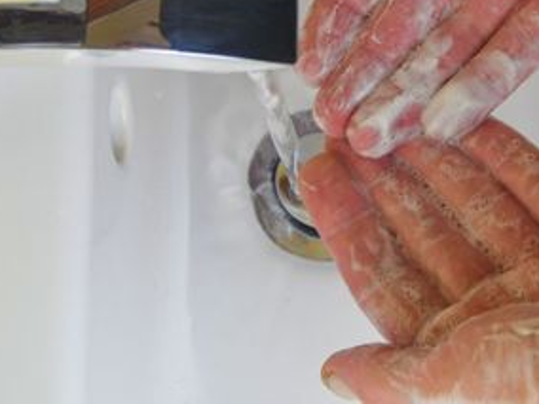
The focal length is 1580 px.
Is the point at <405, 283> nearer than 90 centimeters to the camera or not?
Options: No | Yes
Yes
